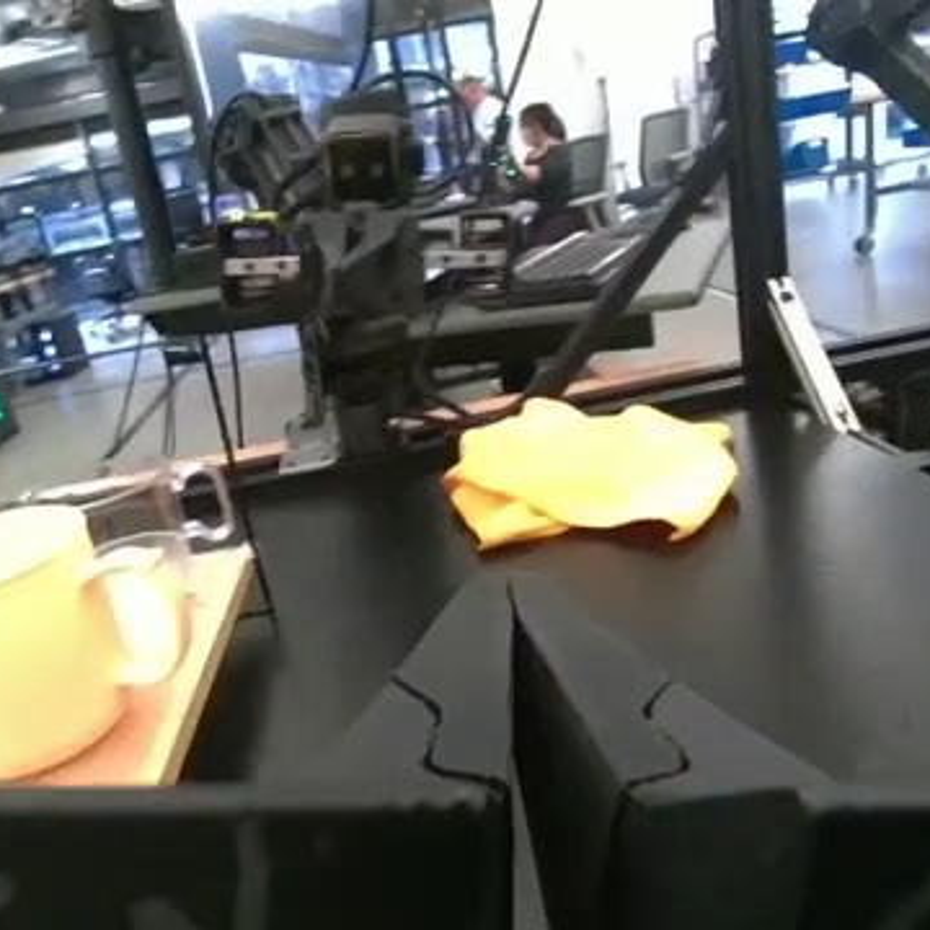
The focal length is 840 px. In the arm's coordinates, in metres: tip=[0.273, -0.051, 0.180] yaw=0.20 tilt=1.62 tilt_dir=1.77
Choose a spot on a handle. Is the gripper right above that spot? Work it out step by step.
Handle: pixel (151, 618)
Spot straight below the gripper: below the picture
Error right in the picture ≈ -0.141 m
Error up in the picture ≈ 0.205 m
Picture right, in the arm's axes = (cos(yaw), sin(yaw)) = (cos(0.20), sin(0.20)) = (0.980, 0.199)
Picture up, in the arm's axes = (-sin(yaw), cos(yaw)) = (-0.199, 0.980)
Move = error right × picture right + error up × picture up = -0.141 × (0.980, 0.199) + 0.205 × (-0.199, 0.980) = (-0.179, 0.173) m
Target = tip + move = (0.273, -0.051) + (-0.179, 0.173) = (0.094, 0.122) m
Distance to move = √((-0.179)² + 0.173²) = 0.249 m
Lined up (within 0.02 m)? 0.249 ≥ 0.02, so no
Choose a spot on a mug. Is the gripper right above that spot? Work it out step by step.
Mug: pixel (24, 621)
Spot straight below the gripper: below the picture
Error right in the picture ≈ -0.170 m
Error up in the picture ≈ 0.169 m
Picture right, in the arm's axes = (cos(yaw), sin(yaw)) = (cos(0.20), sin(0.20)) = (0.980, 0.199)
Picture up, in the arm's axes = (-sin(yaw), cos(yaw)) = (-0.199, 0.980)
Move = error right × picture right + error up × picture up = -0.170 × (0.980, 0.199) + 0.169 × (-0.199, 0.980) = (-0.200, 0.132) m
Target = tip + move = (0.273, -0.051) + (-0.200, 0.132) = (0.073, 0.081) m
Distance to move = √((-0.200)² + 0.132²) = 0.240 m
Lined up (within 0.02 m)? 0.240 ≥ 0.02, so no
